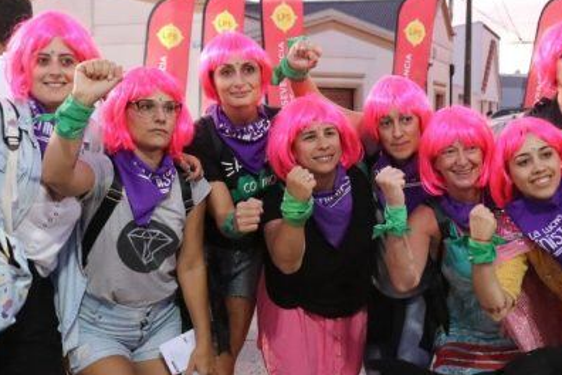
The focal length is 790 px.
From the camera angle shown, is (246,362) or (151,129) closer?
(151,129)

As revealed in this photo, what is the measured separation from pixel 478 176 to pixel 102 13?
20.1m

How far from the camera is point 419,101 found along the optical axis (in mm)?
3373

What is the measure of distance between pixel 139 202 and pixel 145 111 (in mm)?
349

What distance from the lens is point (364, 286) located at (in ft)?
10.8

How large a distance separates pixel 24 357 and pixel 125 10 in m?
20.1

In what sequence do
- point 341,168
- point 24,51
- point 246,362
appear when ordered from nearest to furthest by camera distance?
point 24,51 < point 341,168 < point 246,362

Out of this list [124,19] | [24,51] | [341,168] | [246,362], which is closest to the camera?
[24,51]

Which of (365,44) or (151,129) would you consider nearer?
(151,129)

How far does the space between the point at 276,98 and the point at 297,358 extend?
11.4m

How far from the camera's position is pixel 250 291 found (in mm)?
3467

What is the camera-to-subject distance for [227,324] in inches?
136

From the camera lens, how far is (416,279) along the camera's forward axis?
9.95ft

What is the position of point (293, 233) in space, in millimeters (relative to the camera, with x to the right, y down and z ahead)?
(48, 174, 2984)

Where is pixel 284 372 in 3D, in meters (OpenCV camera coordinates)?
(0.02, 0.77, 3.27)

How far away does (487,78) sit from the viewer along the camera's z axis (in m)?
42.9

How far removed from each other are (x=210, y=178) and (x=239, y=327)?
68 centimetres

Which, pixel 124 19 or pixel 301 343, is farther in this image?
pixel 124 19

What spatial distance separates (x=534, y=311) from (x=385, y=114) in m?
1.04

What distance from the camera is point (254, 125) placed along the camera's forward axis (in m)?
3.39

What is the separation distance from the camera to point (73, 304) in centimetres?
272

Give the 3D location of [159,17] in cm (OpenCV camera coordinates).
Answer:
(-251, -355, 1687)

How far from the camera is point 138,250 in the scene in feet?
9.64
